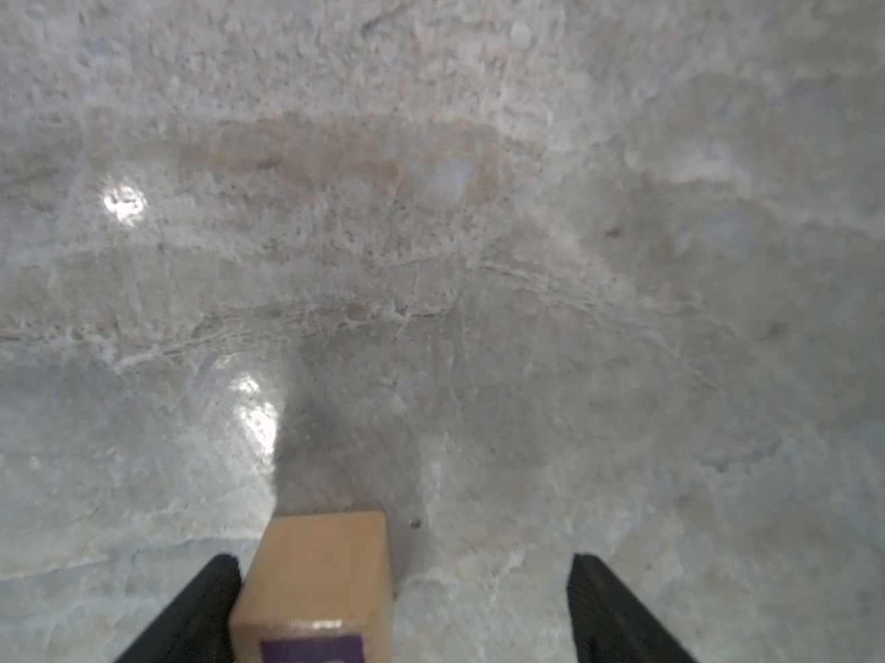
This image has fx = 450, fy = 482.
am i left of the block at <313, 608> No.
